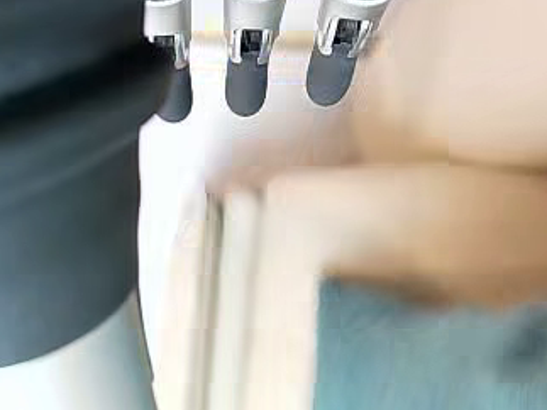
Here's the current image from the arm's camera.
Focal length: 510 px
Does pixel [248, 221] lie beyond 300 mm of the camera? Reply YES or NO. YES
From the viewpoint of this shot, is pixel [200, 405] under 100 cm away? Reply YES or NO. YES
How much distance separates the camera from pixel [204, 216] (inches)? It's 27.2 in away.
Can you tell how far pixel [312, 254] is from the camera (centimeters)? About 60.0 cm.
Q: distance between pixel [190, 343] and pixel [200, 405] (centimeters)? Best guess: 7.3 cm.
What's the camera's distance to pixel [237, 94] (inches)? It's about 7.0 in away.
